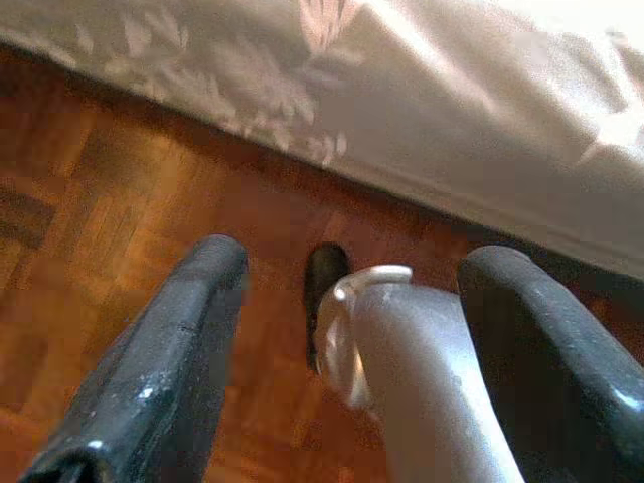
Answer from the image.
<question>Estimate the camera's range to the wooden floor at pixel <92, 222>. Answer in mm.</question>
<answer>Roughly 651 millimetres</answer>
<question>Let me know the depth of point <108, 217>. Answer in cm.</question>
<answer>Roughly 65.2 centimetres</answer>
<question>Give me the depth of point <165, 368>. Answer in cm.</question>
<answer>Roughly 5.6 centimetres</answer>
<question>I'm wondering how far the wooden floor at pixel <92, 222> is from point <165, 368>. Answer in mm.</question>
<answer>Roughly 691 millimetres</answer>
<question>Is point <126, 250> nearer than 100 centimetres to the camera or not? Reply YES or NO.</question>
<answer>YES</answer>
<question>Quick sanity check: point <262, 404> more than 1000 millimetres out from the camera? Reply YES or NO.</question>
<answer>NO</answer>
